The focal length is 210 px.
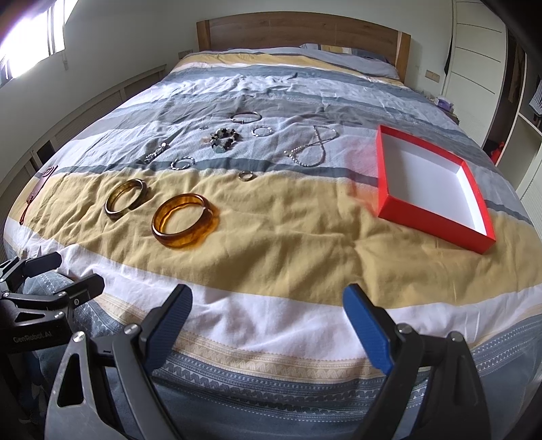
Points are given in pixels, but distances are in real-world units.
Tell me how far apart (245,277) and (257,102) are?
0.485m

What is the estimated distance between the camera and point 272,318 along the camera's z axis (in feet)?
0.529

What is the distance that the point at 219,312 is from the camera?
0.157m

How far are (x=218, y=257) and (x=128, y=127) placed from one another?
1.818 ft

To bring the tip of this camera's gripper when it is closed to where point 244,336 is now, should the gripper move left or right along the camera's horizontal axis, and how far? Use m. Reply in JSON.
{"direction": "left", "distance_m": 0.019}

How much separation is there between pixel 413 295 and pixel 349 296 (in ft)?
0.400

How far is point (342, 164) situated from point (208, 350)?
0.970ft

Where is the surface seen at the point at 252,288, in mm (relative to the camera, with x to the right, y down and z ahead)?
(-14, 54, 179)

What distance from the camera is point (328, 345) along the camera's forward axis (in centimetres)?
14.3

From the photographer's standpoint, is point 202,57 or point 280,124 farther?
point 202,57

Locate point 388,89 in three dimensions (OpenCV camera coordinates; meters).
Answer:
(0.638, -0.739, 0.784)

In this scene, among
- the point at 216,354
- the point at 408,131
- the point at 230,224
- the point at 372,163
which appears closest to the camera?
the point at 216,354

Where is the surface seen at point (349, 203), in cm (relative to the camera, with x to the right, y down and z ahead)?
(9.9, -3.0, 24.1)

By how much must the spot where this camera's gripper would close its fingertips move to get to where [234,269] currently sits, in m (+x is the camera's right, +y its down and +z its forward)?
(-0.032, 0.002, 0.056)

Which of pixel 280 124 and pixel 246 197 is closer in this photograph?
pixel 246 197

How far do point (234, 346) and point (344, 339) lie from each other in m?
0.088

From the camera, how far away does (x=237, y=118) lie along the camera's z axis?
1.374 ft

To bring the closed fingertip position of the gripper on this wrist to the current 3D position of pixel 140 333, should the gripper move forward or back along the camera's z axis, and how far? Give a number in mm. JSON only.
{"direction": "back", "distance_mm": 65}

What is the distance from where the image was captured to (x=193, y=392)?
0.117m

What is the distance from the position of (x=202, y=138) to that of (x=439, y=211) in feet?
1.401

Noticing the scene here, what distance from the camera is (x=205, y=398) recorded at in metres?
0.116

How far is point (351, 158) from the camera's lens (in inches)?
12.07

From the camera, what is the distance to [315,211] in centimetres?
23.4

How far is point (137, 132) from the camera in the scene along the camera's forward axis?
415mm

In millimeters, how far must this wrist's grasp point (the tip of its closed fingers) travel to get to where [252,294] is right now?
53

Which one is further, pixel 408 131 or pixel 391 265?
pixel 408 131

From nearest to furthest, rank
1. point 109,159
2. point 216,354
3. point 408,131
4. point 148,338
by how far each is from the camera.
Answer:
point 148,338 < point 216,354 < point 109,159 < point 408,131
